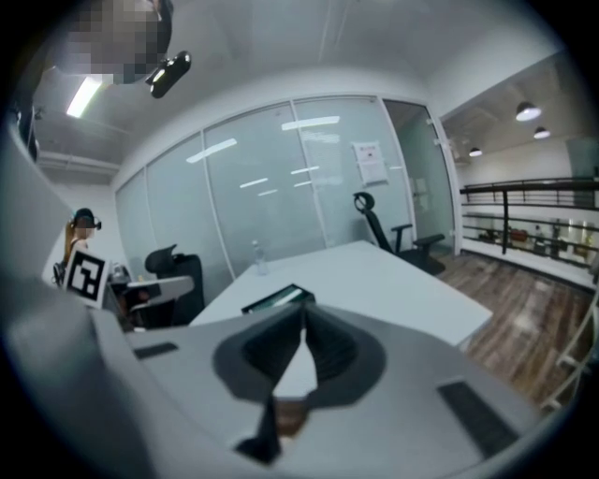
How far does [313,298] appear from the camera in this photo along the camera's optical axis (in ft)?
1.283

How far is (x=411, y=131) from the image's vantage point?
4.652ft

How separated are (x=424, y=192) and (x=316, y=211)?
163.5cm

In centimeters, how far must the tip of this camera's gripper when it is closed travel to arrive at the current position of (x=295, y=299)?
32.0

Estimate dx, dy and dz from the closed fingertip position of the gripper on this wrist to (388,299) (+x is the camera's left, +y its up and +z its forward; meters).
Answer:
(-0.282, -0.159, 0.284)

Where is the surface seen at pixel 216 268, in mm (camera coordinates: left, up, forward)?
(1000, -397, 1440)

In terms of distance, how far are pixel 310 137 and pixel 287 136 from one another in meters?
0.234

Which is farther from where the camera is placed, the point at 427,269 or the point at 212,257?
the point at 212,257

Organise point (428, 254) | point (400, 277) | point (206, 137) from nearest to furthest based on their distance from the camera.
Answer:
point (400, 277)
point (428, 254)
point (206, 137)

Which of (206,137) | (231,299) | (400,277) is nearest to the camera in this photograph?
(400,277)

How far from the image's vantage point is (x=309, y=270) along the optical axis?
2.602ft

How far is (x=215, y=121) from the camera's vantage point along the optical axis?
47.65 inches

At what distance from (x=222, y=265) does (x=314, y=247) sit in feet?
3.423

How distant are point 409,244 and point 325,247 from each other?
3.346 feet

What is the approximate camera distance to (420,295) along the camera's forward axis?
0.352m

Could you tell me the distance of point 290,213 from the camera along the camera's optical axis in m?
1.379

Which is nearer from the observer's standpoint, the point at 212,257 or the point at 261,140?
the point at 261,140

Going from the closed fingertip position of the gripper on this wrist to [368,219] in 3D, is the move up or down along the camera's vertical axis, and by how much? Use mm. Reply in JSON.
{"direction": "up", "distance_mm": 189}

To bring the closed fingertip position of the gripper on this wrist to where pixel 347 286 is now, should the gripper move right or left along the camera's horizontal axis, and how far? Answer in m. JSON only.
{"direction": "right", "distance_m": 0.186}

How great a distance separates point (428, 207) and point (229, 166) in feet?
8.583

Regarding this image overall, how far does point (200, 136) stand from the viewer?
1.247 metres

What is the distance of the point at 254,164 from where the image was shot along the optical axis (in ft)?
4.306

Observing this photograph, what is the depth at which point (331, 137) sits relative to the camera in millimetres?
1287

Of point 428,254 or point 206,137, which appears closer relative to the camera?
point 428,254

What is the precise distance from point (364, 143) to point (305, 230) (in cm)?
113.9

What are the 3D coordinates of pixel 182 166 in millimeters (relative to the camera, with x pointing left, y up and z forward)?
(1468, 815, 1284)

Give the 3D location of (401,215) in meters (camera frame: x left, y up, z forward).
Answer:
(-1.107, 0.212, 1.395)
